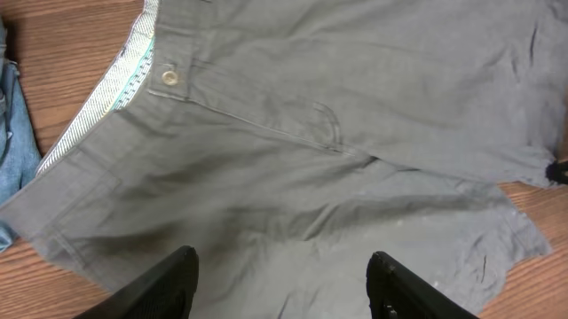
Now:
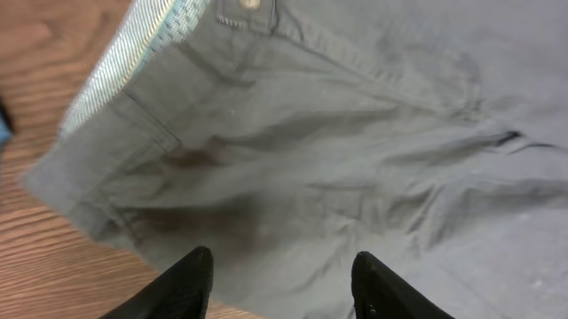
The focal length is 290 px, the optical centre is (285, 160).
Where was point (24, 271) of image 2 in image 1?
[31, 295]
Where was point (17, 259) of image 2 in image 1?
[27, 283]
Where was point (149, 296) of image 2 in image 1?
on the gripper
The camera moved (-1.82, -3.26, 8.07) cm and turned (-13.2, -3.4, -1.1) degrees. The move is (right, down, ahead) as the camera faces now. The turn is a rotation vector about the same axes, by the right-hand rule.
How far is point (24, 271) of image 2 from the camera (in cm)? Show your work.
Match in image 1: (31, 295)
Lens distortion: small
With the camera's turn undone = (31, 295) rotated by (13.2, 3.4, 1.1) degrees = (74, 212)
Disparity in y = 212 − 271 = -59 px
Pixels from centre = 212 − 160 = 52 px
Depth = (focal length × move down − pixels from centre × move ahead) ÷ disparity = (290 × (-3.26) − 52 × 8.07) ÷ (-59) = (-945.4 − 419.64) ÷ (-59) = -1365.04 ÷ (-59) = 23.1 cm
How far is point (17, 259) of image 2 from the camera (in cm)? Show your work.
Match in image 1: (27, 283)
Lens distortion: small
With the camera's turn undone = (27, 283) rotated by (13.2, 3.4, 1.1) degrees = (69, 202)
Disparity in y = 202 − 259 = -57 px
Pixels from centre = 202 − 160 = 42 px
Depth = (focal length × move down − pixels from centre × move ahead) ÷ disparity = (290 × (-3.26) − 42 × 8.07) ÷ (-57) = (-945.4 − 338.94) ÷ (-57) = -1284.34 ÷ (-57) = 22.5 cm
